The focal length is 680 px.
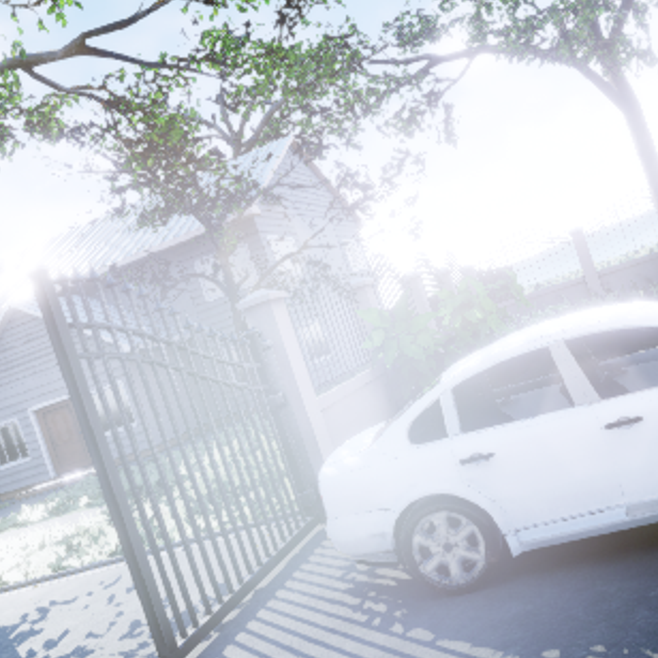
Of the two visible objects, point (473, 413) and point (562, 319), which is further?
point (473, 413)

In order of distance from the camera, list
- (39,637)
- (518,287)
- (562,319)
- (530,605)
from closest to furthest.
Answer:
1. (530,605)
2. (562,319)
3. (39,637)
4. (518,287)

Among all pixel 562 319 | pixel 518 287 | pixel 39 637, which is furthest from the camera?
pixel 518 287

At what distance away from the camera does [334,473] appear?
15.7 feet

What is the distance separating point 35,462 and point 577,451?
69.3 ft

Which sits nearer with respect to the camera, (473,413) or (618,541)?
(618,541)

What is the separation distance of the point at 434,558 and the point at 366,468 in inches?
28.9

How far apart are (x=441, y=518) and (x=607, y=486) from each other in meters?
1.08

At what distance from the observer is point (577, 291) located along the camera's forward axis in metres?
18.8

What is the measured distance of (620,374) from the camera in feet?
17.9

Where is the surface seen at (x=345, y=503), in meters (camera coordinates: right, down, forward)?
(0.14, 1.19, 4.71)

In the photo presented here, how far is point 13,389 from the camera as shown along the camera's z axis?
22.1 m

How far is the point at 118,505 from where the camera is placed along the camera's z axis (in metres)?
4.88

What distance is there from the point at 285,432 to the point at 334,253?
20671 mm

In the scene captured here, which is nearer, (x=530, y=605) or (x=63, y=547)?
(x=530, y=605)

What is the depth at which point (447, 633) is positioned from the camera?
13.1ft

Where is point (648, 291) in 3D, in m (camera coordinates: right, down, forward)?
(8.97, -1.05, 18.11)

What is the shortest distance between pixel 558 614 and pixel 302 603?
2259 mm

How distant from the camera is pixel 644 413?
387 cm

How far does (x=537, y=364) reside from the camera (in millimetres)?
13571

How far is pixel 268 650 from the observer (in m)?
4.73

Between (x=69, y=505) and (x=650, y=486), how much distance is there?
14.2m

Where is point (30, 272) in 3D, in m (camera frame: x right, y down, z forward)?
(-1.98, -0.39, 4.91)
